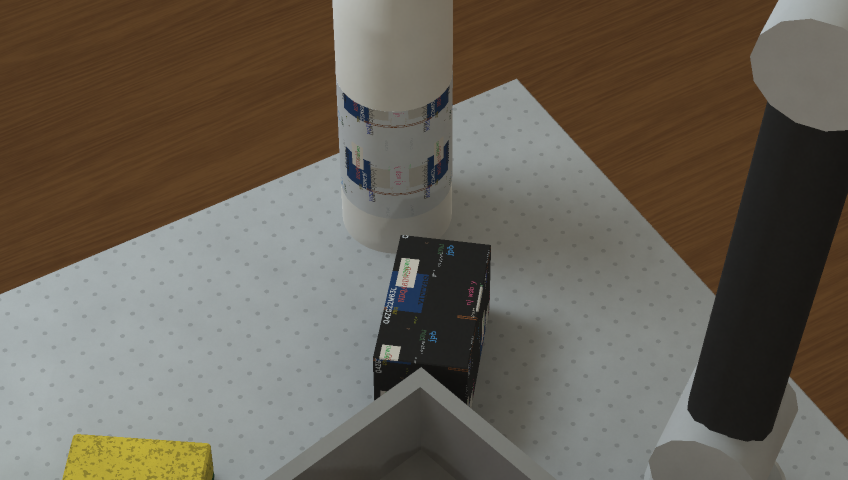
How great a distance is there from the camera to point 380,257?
5.697ft

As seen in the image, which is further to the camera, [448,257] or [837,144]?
[448,257]

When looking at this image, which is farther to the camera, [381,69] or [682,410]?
[381,69]

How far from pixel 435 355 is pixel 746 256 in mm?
314

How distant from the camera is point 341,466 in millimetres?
1534

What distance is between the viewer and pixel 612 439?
1612 millimetres

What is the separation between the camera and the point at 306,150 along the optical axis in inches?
107.54

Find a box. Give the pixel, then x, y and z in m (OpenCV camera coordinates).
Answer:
(434, 315), at (0.008, 0.055, 1.597)

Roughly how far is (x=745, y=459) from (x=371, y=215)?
40.2 centimetres

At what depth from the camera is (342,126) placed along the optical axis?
1672 millimetres

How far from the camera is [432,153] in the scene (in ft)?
5.49

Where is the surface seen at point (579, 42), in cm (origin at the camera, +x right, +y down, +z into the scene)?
(20.2, -25.7, 286.4)

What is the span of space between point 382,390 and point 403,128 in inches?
7.77

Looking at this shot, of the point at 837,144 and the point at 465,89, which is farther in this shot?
the point at 465,89

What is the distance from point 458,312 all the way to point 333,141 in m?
1.16

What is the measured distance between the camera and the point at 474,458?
60.76 inches

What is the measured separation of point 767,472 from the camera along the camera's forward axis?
1.47 meters

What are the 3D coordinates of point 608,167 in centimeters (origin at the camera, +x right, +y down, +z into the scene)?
(22.7, -8.9, 270.8)
